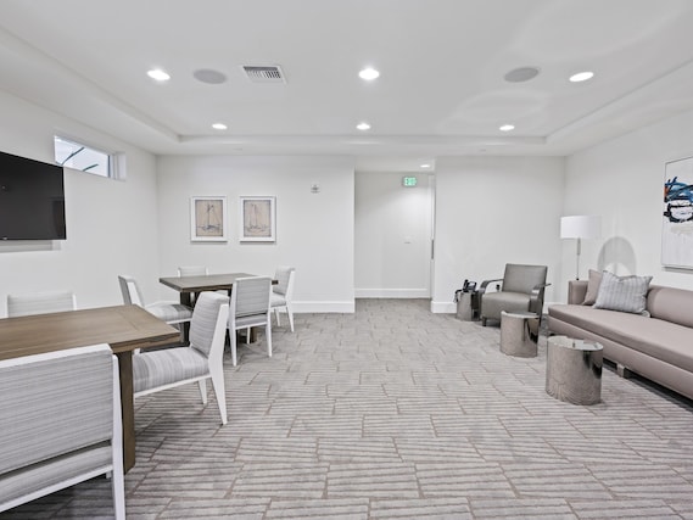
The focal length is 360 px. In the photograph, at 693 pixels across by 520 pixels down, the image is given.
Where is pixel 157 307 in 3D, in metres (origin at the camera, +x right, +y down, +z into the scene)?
(-2.06, 0.52, 3.99)

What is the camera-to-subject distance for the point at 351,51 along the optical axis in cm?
282

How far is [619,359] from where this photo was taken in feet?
10.8

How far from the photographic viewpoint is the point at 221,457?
2139mm

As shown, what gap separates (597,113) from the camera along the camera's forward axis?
4.05 meters

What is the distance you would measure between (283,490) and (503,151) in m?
5.36

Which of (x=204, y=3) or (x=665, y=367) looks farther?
(x=665, y=367)

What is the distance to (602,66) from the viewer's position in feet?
9.87

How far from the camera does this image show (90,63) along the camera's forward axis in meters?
3.06

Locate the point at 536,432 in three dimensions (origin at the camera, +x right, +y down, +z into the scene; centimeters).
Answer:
(125, 114, 238)

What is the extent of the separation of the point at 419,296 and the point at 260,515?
6.19 metres

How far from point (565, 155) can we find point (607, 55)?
336 centimetres

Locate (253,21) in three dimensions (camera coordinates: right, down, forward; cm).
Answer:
(-62, -160, 244)

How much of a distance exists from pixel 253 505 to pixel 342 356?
2.20 metres

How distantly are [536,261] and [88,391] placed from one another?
20.5ft

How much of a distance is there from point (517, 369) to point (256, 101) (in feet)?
12.5

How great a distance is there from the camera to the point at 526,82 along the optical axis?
3339 millimetres

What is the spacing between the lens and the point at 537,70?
3094 millimetres

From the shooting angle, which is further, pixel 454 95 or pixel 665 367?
pixel 454 95

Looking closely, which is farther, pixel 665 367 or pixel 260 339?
pixel 260 339

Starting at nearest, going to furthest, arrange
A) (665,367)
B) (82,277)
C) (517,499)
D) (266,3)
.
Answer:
(517,499)
(266,3)
(665,367)
(82,277)

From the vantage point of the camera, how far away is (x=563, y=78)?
3253 mm

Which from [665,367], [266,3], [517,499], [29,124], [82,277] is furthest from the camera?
[82,277]
